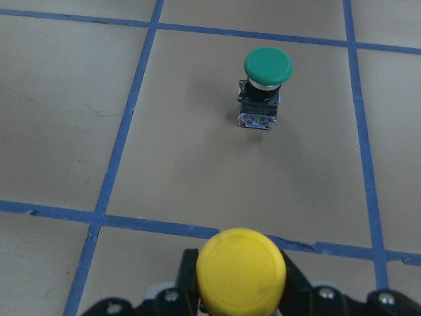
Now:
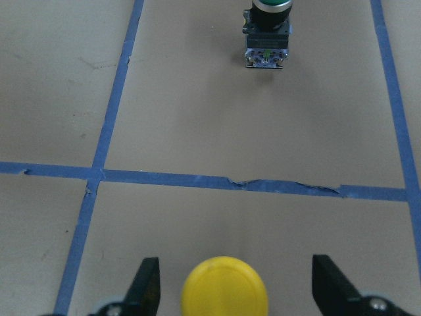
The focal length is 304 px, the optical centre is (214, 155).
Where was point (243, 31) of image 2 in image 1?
[238, 99]
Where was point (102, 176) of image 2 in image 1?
[104, 221]
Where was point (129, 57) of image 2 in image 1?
[133, 108]
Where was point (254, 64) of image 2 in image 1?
[246, 125]
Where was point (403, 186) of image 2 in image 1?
[370, 246]
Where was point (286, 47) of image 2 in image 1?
[275, 115]
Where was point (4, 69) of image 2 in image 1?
[15, 110]
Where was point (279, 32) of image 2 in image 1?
[269, 103]
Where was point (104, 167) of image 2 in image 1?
[106, 212]
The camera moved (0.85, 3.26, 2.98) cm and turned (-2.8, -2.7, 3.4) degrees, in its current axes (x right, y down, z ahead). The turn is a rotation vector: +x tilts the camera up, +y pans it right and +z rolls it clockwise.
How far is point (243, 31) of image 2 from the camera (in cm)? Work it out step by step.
In image 1: (238, 99)
Lens distortion: small
Without the rotation = (238, 99) rotated by (2.8, 2.7, -3.4) degrees = (249, 81)
Parallax in y = 81 − 31 = 50 px
Pixels from centre = 81 − 155 = -74 px
Depth = (focal length × move down − pixels from centre × move ahead) / parallax = (304 × 3.26 − (-74) × 2.98) / 50 = (991.04 − (-220.52)) / 50 = 1211.56 / 50 = 24.2 cm
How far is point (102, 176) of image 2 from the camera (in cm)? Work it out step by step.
In image 1: (104, 221)
Lens distortion: small
Without the rotation = (104, 221) rotated by (2.8, 2.7, -3.4) degrees = (124, 211)
Parallax in y = 211 − 176 = 35 px
Pixels from centre = 211 − 155 = 56 px
Depth = (focal length × move down − pixels from centre × move ahead) / parallax = (304 × 3.26 − 56 × 2.98) / 35 = (991.04 − 166.88) / 35 = 824.16 / 35 = 23.5 cm
